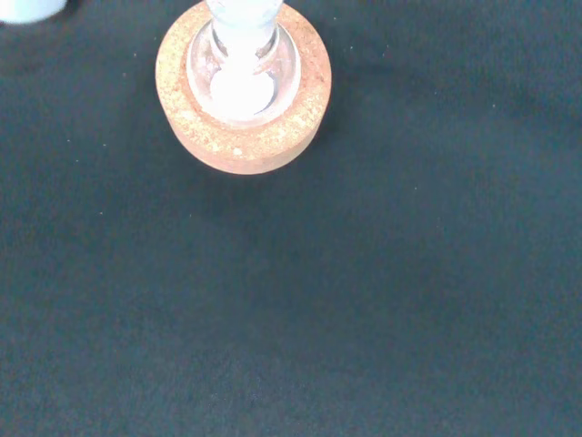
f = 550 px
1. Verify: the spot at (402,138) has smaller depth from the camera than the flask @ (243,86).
no
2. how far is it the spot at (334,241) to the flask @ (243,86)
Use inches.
Around 3.3 in, point to point.
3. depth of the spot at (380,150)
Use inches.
The spot at (380,150) sits about 10.9 in away.
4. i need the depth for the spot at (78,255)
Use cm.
Close to 25.7 cm.
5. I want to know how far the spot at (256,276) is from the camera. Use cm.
Estimated at 26.2 cm.
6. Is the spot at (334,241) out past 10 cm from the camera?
yes
